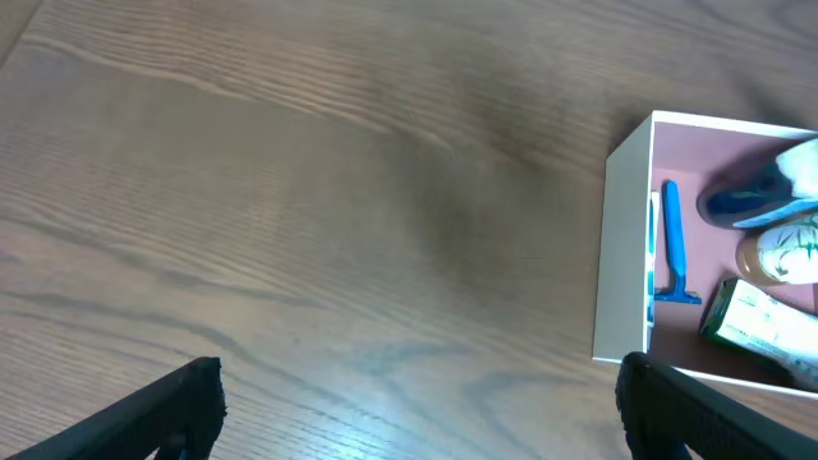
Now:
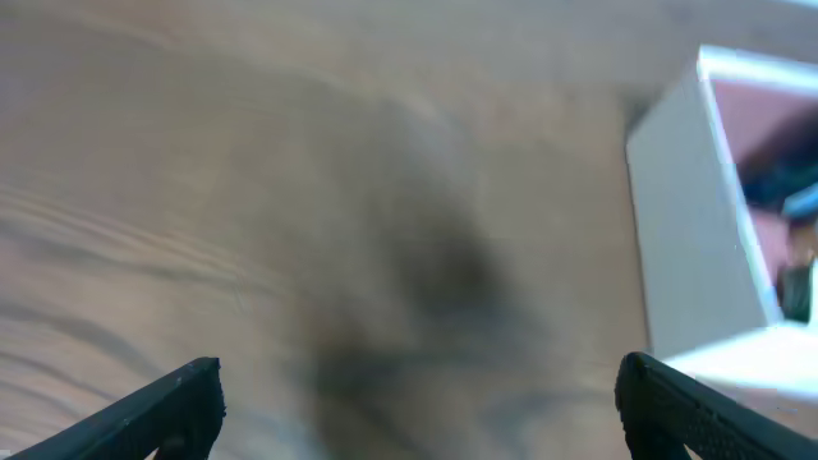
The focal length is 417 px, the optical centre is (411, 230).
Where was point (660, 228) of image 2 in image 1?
[615, 251]
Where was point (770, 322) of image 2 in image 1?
hidden
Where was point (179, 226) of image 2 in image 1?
[253, 256]
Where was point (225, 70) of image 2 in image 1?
[268, 112]
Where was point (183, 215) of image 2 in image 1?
[255, 246]
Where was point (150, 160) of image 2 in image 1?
[224, 202]
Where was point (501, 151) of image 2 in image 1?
[496, 174]
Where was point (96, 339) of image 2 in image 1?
[215, 338]
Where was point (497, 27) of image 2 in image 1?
[503, 34]
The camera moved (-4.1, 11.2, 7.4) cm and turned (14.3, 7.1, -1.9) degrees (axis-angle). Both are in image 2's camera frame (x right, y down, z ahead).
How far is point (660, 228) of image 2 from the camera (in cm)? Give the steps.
In image 1: (615, 251)
Lens distortion: small
Corrected for the turn = (615, 251) rotated by (-14.3, -7.1, 1.9) degrees = (559, 361)
Shift in y = 361 - 228 = 133 px
Pixels from centre = 361 - 230 = 131 px
Depth = (focal length * move down - pixels from centre * move ahead) / shift = (417 * 11.2 - 131 * 7.4) / 133 = (4670.4 - 969.4) / 133 = 3701 / 133 = 27.8 cm
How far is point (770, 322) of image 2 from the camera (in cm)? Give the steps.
In image 1: hidden, so can't triangulate
Estimated depth ~ 18.4 cm
